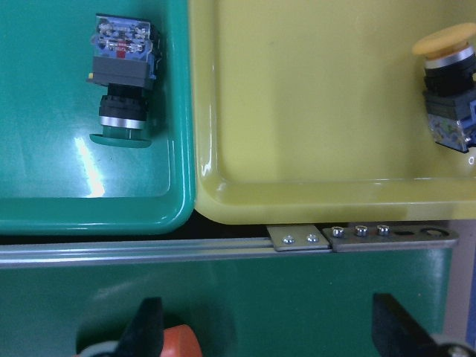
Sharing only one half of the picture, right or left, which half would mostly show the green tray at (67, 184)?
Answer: Left
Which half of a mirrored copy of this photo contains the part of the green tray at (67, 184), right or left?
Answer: Right
